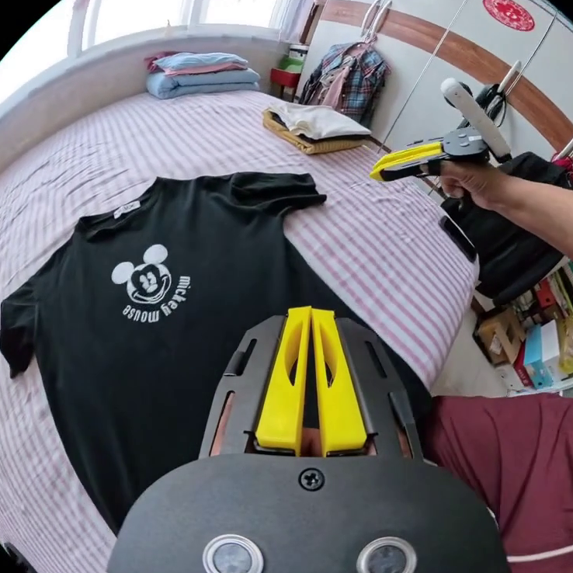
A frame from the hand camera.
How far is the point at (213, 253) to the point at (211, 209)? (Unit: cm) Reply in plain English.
The actual distance between the point at (213, 253) and the point at (211, 209) is close to 10.4cm.
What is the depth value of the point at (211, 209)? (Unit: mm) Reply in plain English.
The distance between the lens and the point at (211, 209) is 378mm.
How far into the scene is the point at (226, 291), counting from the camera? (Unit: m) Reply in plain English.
The point at (226, 291) sits 0.301m from the camera.
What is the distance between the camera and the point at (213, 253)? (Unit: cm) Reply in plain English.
The point at (213, 253) has a depth from the camera of 33.0cm.
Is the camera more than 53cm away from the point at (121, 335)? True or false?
false
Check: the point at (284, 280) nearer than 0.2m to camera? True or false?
false
